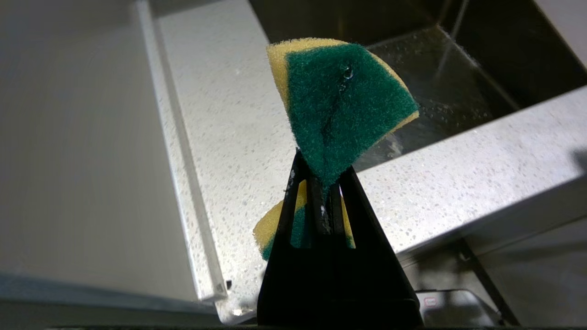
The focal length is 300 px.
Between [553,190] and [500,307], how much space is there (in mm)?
775

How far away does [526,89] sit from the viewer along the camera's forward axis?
56.9 cm

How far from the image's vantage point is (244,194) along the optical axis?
34.1 cm

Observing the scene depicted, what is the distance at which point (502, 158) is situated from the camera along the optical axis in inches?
13.31

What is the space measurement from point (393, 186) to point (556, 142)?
0.205 m

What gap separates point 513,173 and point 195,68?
431 mm

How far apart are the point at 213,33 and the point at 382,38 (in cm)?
42.1

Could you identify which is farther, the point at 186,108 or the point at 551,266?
the point at 551,266

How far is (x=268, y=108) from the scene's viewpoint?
1.297 feet

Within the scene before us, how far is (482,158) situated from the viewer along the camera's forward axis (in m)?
0.339

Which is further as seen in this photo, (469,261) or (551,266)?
(469,261)

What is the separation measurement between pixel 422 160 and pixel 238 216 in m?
0.217

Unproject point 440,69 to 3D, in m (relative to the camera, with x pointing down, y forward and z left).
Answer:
(-0.226, 0.663, -0.330)

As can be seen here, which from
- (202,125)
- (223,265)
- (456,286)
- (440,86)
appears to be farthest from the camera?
(456,286)

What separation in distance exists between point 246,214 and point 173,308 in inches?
5.06

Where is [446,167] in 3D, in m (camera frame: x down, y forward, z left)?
(-0.003, 0.335, -0.173)

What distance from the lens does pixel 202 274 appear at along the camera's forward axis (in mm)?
270

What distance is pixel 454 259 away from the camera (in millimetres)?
989

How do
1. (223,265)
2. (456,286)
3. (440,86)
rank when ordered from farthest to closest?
1. (456,286)
2. (440,86)
3. (223,265)

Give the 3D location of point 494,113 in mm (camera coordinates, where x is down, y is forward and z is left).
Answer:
(-116, 604, -411)

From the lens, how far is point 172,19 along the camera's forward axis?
1.592 ft

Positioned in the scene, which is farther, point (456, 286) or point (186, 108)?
point (456, 286)

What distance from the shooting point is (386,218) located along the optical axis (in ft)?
1.021
